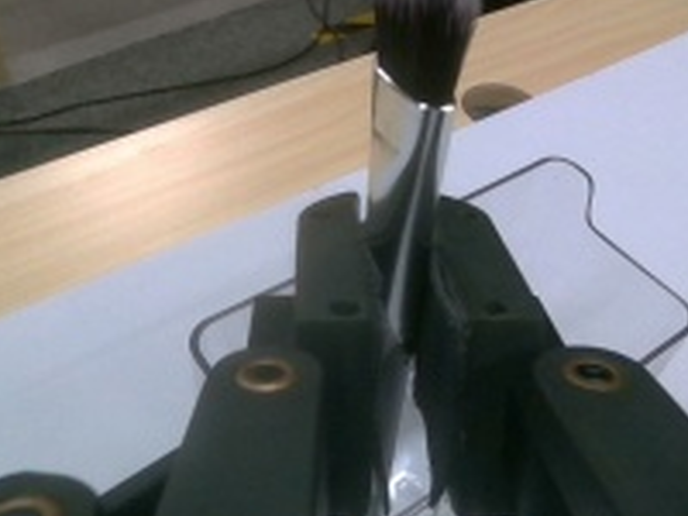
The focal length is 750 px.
Say the depth of the organizer @ (x=624, y=263).
A: 10.4 centimetres
B: 46.9 centimetres
C: 22.1 centimetres
D: 99.4 centimetres
C
The makeup brush @ (x=421, y=22) vs pixel (x=314, y=87): is the first one nearer the camera?
A: Yes
B: No
A
How far off is the organizer @ (x=624, y=263) from the makeup brush @ (x=421, y=22)?
A: 16.5 centimetres
B: 32.4 centimetres
C: 63.7 centimetres
D: 125.4 centimetres
A
which one is more distant pixel (x=603, y=142) or pixel (x=94, y=280)
A: pixel (x=94, y=280)
B: pixel (x=603, y=142)
B
Which of the two, pixel (x=190, y=177) or pixel (x=166, y=431), is further from the camera?
A: pixel (x=190, y=177)
B: pixel (x=166, y=431)
A
